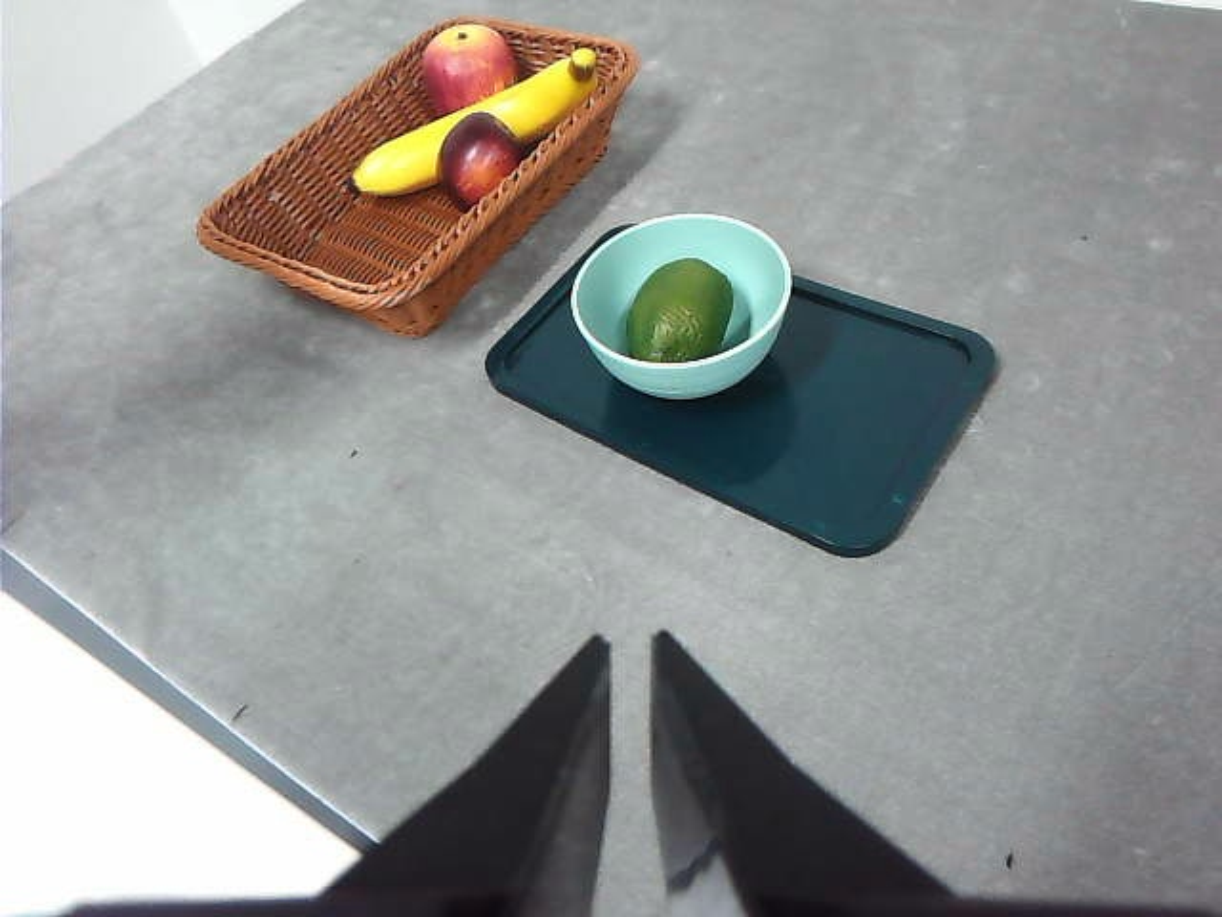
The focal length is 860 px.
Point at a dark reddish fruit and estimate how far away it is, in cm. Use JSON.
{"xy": [480, 155], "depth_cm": 56.5}
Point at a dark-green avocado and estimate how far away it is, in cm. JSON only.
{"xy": [678, 312], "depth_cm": 46.7}
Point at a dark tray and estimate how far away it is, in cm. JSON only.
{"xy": [860, 430], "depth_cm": 46.1}
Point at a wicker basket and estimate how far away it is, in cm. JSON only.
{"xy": [308, 230], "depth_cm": 62.1}
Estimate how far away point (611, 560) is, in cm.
43.8
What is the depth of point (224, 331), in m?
0.593
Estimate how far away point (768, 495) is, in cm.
44.5
